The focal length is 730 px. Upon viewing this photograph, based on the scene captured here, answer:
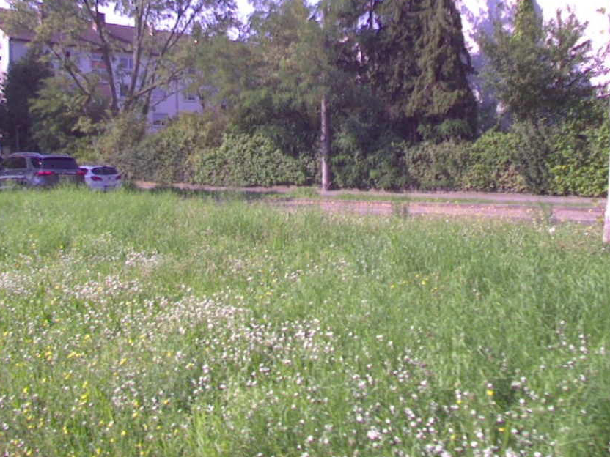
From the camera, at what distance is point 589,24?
2911 cm

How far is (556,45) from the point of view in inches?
982

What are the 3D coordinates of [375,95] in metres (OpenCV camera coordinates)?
(2.97, -5.39, 30.11)

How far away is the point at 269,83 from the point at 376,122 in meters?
5.53

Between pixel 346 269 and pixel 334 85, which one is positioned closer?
pixel 346 269

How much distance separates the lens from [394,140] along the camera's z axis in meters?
30.7

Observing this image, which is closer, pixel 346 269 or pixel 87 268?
pixel 346 269

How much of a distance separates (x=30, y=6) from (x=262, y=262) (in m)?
46.3

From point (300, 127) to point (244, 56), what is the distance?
167 inches

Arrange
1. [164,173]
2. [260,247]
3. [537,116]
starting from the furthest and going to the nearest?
1. [164,173]
2. [537,116]
3. [260,247]

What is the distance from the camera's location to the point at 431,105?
31043mm

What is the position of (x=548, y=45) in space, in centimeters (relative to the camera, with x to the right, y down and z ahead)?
(894, -651, 2627)

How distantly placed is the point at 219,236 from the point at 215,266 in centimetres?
191

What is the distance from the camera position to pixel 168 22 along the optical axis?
49371mm

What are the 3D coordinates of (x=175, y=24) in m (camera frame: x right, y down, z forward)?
(-8.08, -12.35, 44.72)

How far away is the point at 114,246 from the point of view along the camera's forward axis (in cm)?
904

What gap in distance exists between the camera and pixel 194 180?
128ft

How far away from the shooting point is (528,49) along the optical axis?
25.6 metres

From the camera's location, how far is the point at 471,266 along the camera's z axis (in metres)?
6.03

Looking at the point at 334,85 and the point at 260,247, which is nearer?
the point at 260,247

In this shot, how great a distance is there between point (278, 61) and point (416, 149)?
8.00 meters

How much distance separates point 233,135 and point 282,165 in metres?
4.47

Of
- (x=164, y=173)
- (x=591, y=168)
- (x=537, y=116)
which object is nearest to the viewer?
(x=591, y=168)
